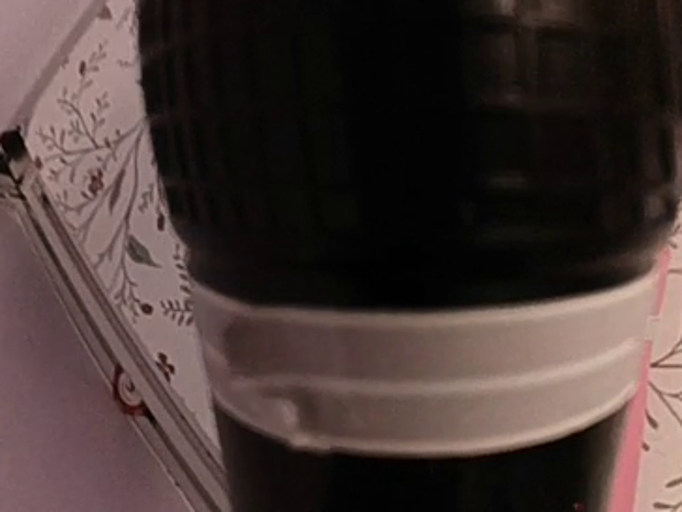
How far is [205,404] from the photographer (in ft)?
1.10

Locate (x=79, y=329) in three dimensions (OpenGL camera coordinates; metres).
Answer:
(-0.192, -0.052, -0.441)

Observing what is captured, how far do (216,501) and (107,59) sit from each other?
29.7cm

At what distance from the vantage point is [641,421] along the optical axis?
23.6cm

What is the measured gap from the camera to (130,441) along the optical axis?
395 mm

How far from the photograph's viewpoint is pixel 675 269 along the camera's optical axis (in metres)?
0.24

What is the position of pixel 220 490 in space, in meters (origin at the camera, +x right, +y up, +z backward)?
(-0.071, -0.133, -0.345)

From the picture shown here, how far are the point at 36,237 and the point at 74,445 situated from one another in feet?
0.58

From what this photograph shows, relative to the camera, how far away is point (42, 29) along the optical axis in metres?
0.44

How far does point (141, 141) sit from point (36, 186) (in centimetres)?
13.7

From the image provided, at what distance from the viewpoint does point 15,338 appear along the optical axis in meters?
0.39

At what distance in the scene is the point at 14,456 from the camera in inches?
12.40

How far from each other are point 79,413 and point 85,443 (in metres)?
0.03

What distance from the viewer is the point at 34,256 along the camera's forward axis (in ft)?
1.52

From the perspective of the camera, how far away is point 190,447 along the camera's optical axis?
0.35 meters

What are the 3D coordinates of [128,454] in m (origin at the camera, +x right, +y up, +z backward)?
(-0.139, -0.126, -0.385)
